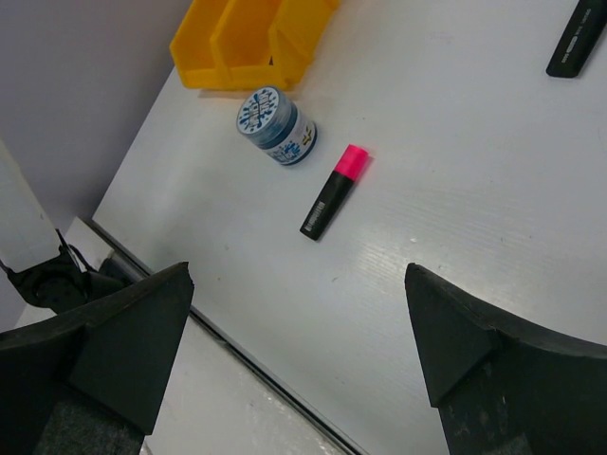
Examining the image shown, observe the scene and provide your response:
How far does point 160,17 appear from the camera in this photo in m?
0.732

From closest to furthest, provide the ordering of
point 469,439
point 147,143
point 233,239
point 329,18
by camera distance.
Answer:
1. point 469,439
2. point 233,239
3. point 329,18
4. point 147,143

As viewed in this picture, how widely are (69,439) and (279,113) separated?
34.9cm

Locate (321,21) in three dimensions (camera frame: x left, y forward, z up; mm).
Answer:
(-12, 495, 273)

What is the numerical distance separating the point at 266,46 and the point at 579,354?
589 millimetres

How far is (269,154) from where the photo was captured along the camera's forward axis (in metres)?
0.428

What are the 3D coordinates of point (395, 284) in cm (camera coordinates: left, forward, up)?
(-7.2, 32.2, -5.2)

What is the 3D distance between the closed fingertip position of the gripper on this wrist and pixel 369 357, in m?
0.195

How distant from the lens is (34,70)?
61.3 cm

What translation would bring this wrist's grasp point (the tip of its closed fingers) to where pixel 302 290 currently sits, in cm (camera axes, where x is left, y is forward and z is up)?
(0.4, 22.5, -4.7)

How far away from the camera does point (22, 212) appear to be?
0.388 metres

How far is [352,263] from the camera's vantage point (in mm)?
353

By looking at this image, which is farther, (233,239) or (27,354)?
(233,239)

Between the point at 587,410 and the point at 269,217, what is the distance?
0.393m

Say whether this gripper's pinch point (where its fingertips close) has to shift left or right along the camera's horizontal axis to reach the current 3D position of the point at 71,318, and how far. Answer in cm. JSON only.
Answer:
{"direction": "left", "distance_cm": 5.3}

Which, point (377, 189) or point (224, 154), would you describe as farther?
point (224, 154)

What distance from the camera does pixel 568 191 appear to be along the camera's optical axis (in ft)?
0.889

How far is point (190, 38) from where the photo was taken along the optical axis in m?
0.603

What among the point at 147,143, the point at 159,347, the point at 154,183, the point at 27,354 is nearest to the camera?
the point at 27,354

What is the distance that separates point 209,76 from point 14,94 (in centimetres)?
34.0

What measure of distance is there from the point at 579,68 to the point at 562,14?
0.212 ft

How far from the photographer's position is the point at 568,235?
10.29 inches

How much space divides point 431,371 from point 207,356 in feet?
1.119

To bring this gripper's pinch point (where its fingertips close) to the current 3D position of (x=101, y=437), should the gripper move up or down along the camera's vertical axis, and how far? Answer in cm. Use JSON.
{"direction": "down", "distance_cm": 3.1}

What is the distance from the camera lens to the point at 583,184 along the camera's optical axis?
267mm

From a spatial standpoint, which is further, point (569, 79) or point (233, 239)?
point (233, 239)

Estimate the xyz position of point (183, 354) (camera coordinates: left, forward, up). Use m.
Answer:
(0.148, 0.426, -0.150)
